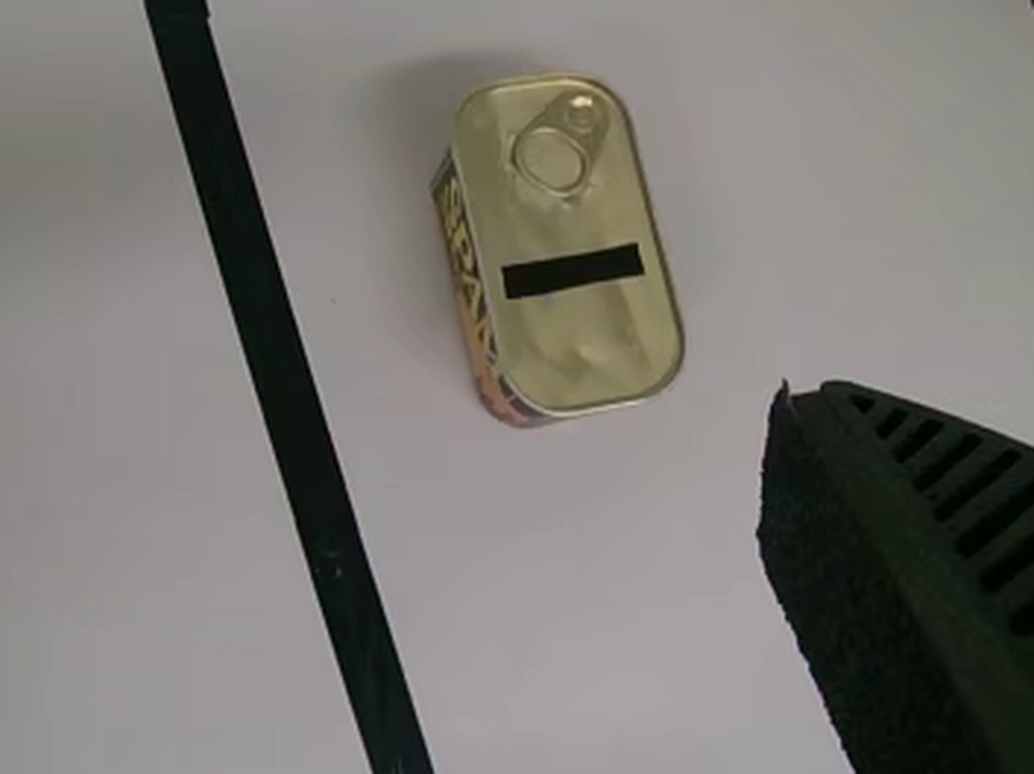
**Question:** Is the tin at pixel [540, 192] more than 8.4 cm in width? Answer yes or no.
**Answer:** No

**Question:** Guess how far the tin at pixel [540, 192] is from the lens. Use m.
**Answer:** About 0.337 m

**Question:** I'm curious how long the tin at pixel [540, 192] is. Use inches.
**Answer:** About 3.9 in

